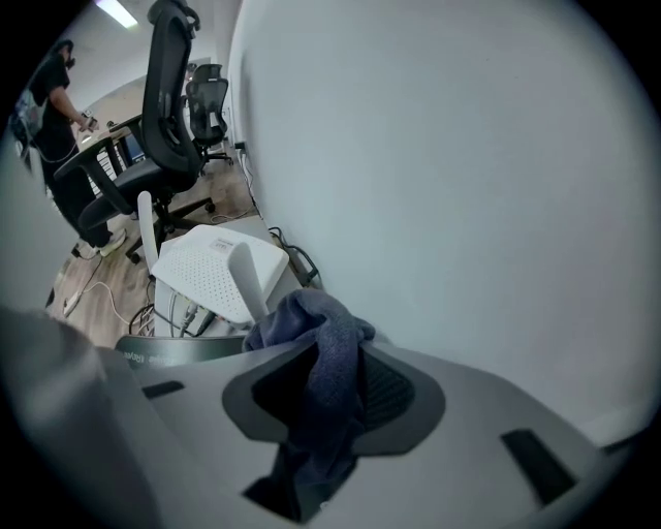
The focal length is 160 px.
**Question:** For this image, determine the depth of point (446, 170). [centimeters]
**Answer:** 6.7 centimeters.

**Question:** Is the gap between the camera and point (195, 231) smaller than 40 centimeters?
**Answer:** Yes.

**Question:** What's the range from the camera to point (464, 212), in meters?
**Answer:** 0.068 meters.

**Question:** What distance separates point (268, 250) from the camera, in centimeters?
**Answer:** 20.5 centimeters.

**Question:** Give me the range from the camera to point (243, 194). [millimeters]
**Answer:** 1070 millimeters.

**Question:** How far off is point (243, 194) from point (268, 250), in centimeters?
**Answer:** 120.0 centimeters.

